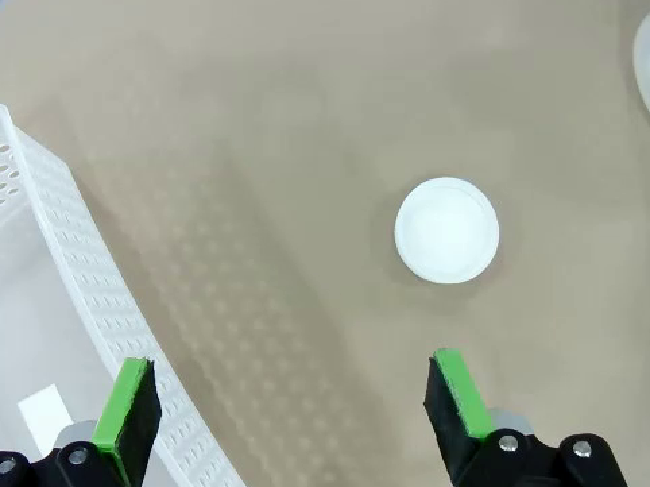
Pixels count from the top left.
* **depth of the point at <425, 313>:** 246 mm
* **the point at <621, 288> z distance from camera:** 242 mm
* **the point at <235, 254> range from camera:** 252 mm
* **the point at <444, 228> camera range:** 242 mm
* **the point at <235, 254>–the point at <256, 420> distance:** 88 mm
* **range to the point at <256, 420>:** 243 mm
